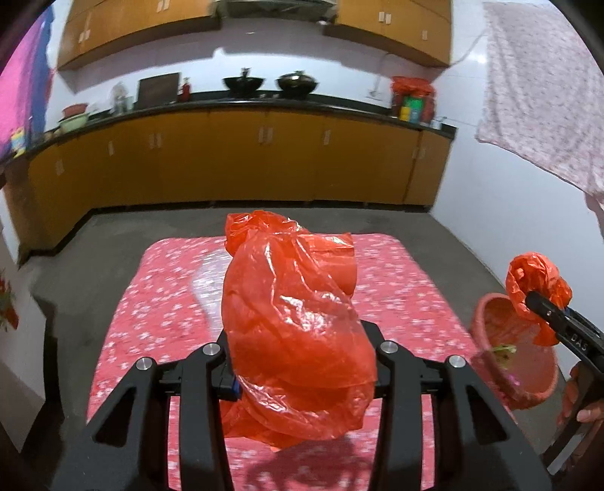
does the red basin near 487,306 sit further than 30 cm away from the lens Yep.
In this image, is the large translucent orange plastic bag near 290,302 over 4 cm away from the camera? Yep.
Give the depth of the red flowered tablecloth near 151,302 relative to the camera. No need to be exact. 29 cm.
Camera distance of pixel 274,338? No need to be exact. 7 cm.
